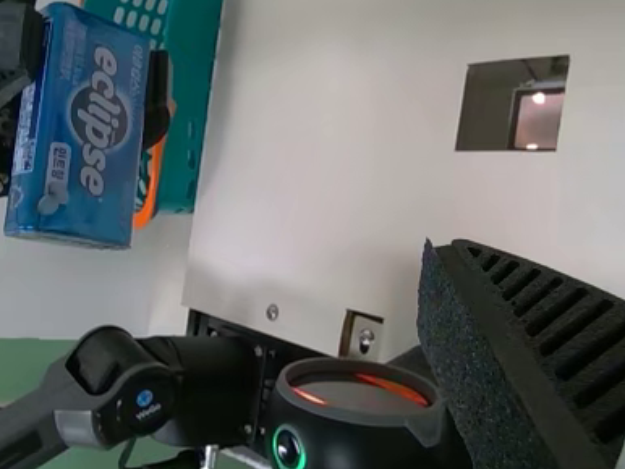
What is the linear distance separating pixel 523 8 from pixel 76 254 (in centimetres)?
69.8

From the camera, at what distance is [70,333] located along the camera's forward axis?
0.914 meters

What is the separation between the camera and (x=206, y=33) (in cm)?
66.1

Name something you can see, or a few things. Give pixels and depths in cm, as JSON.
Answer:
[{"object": "blue box", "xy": [80, 128], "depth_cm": 20.0}]

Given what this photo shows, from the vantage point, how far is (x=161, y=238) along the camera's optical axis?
3.237 feet

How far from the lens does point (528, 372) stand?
0.268 ft

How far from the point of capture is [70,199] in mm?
196

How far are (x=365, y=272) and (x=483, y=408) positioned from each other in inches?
16.25

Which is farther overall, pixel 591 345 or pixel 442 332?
pixel 442 332

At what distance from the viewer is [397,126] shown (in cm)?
49.2

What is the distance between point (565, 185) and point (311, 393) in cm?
19.8

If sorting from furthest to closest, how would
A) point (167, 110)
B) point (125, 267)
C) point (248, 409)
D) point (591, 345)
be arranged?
point (125, 267)
point (248, 409)
point (167, 110)
point (591, 345)

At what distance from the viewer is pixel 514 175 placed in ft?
1.383

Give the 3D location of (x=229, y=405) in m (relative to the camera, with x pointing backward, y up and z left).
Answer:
(-0.572, -0.154, 0.076)

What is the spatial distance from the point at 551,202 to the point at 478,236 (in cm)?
5.3

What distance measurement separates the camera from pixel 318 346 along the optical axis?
1.743 ft

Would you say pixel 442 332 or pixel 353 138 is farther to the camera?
pixel 353 138

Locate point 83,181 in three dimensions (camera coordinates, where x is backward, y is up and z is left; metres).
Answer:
(-0.200, 0.017, 0.074)
